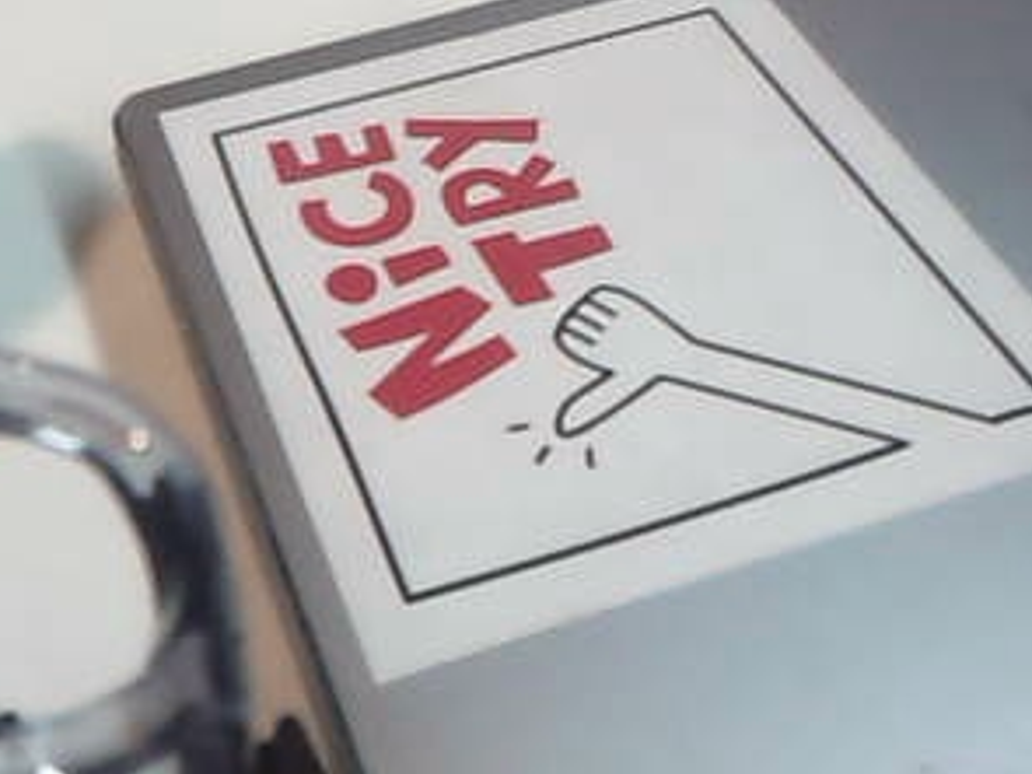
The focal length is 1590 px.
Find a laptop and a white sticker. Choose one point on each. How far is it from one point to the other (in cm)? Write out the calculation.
Laptop: at (802, 372), depth ≈ 18.4 cm
White sticker: at (613, 320), depth ≈ 19.1 cm
Gap in the image plane ≈ 2.1 cm
Depth gap = 19.1 − 18.4 = 0.7 cm
Total distance = √(gap in the image plane² + depth gap²) = √(2.1² + 0.7²) = 2.2 cm
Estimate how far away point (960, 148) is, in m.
0.209
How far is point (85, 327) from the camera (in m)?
0.221
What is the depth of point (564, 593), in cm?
16.6
